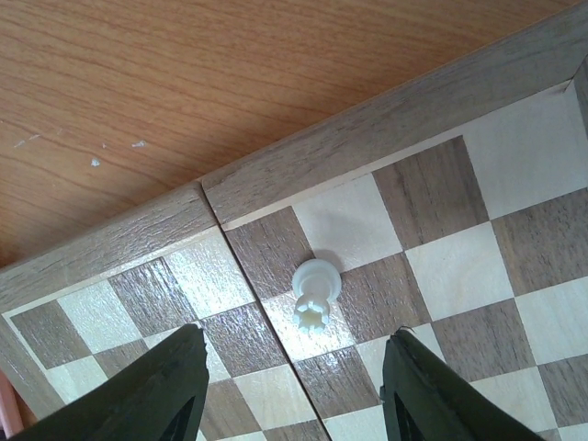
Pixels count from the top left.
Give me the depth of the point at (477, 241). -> 0.122m
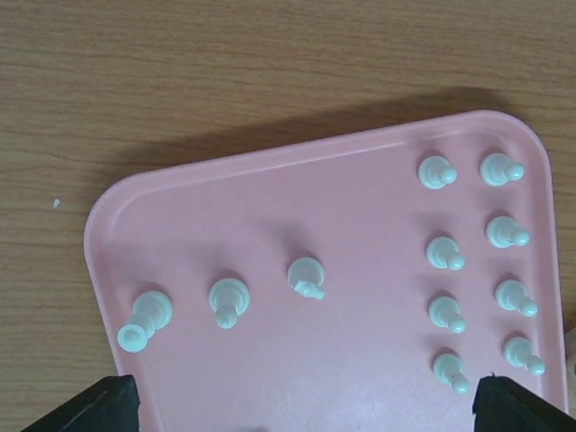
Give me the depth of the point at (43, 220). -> 0.231m
